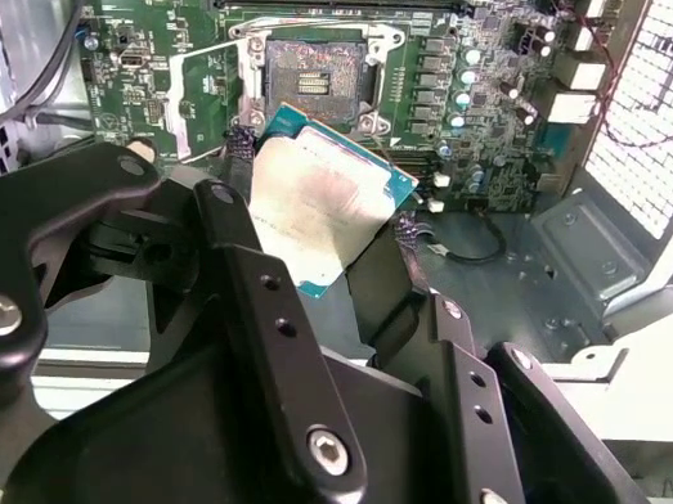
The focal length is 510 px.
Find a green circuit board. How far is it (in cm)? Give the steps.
Position in the image: (391, 36)
Edge pixels: (84, 71), (548, 71)
Apparent size = 548 - 84 = 464 px
Physical size ≈ 28.1 cm
Depth = focal length × physical size / apparent size = 510 × 28.1 / 464 = 30.9 cm
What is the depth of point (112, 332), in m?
0.254
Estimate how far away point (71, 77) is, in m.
0.330
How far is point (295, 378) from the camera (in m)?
0.070
